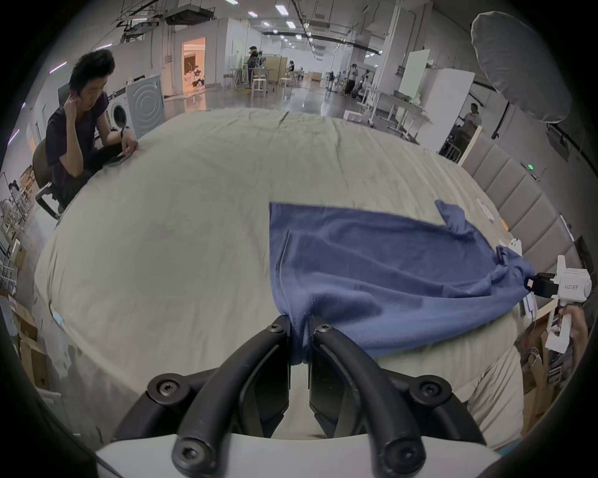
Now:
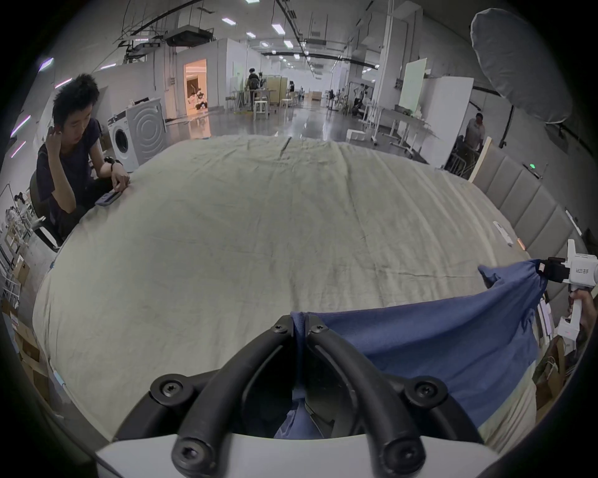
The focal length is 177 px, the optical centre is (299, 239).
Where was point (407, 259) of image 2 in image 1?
[384, 204]
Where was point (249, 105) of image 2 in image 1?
[247, 83]
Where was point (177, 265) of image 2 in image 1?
[190, 198]
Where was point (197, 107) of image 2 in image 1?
[194, 84]
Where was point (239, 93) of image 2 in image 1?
[238, 71]
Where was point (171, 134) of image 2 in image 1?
[167, 110]
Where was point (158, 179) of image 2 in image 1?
[166, 142]
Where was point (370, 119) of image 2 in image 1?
[369, 103]
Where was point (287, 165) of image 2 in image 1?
[284, 132]
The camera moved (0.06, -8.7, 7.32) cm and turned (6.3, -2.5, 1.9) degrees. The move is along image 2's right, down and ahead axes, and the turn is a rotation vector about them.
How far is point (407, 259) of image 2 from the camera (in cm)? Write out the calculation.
Match in image 1: (384, 204)
Lens distortion: too large to triangulate
Estimated depth: about 31.0 cm
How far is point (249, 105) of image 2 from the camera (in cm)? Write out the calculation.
Match in image 1: (247, 83)
Lens distortion: too large to triangulate
Estimated depth: about 445.1 cm
